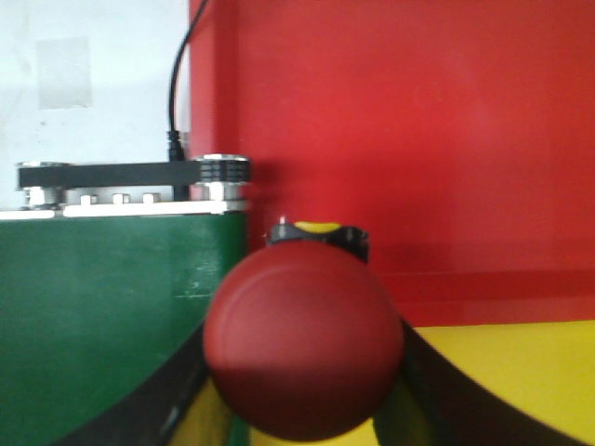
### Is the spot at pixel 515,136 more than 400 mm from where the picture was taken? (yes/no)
No

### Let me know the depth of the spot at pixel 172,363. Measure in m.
0.086

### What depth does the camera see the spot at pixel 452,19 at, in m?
0.277

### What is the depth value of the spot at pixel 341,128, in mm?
276

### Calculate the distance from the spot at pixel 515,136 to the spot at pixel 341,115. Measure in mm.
106

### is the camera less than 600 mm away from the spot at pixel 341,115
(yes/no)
Yes

